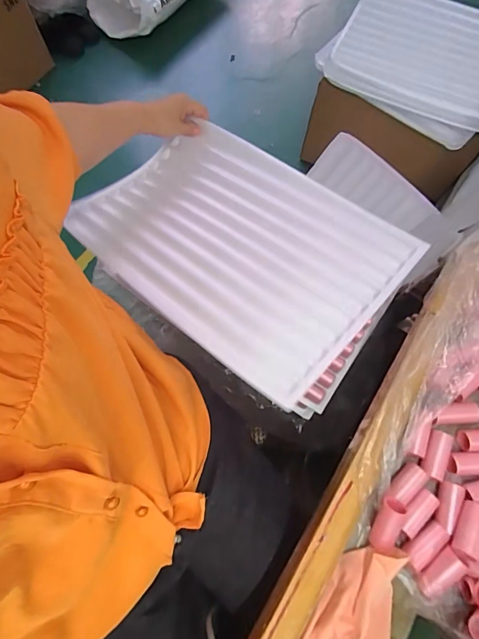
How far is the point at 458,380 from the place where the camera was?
1.343 feet

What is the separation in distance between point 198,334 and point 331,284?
188mm

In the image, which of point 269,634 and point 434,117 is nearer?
point 269,634

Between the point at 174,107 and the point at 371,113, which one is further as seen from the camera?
the point at 371,113

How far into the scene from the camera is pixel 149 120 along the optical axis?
53.3cm

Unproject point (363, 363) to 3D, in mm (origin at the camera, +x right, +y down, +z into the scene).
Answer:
(209, 71, 697)

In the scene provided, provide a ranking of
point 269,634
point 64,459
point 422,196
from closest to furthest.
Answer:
point 64,459, point 269,634, point 422,196

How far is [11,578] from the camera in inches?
9.13

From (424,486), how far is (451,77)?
1038 mm

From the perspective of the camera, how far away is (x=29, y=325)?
0.698ft

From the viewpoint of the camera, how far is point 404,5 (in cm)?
101.6

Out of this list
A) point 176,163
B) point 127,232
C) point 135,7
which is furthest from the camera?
point 135,7

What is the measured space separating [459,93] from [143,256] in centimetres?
95.4

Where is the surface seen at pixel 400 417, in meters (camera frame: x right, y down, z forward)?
(0.155, 0.093, 0.401)

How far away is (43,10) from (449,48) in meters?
1.52

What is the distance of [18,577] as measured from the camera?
0.24 metres

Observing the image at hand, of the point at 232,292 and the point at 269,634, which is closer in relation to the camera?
the point at 269,634

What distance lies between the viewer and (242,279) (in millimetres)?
494

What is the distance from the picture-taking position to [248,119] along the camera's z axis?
4.989 feet

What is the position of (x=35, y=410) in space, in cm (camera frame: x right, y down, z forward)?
(-11.9, 5.1, 21.0)

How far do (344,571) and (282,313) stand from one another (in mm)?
259

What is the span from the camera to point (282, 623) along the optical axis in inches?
14.14

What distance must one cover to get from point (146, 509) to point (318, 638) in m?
0.18
